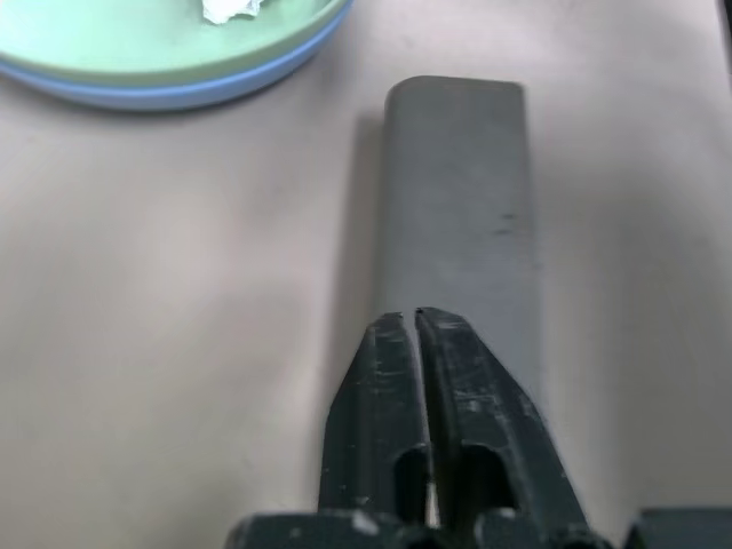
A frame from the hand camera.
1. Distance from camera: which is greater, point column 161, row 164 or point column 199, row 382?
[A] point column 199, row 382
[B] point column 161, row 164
[B] point column 161, row 164
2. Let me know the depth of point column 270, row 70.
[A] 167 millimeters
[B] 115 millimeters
[A] 167 millimeters
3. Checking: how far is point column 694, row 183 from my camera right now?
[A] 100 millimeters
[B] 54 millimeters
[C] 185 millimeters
[C] 185 millimeters
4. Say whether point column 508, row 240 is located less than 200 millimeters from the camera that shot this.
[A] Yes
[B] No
[A] Yes
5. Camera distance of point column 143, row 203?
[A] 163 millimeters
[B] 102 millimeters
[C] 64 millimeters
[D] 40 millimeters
[A] 163 millimeters
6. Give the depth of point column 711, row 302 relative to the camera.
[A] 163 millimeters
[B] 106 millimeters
[A] 163 millimeters
